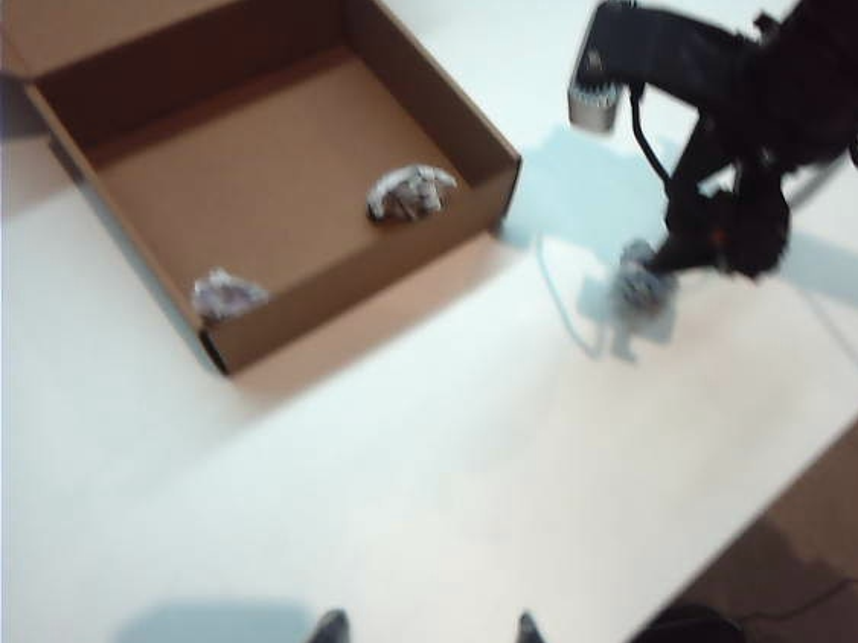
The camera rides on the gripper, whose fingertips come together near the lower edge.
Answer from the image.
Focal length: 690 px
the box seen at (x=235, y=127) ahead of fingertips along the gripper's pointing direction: 40.8 cm
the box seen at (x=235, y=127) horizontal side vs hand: left
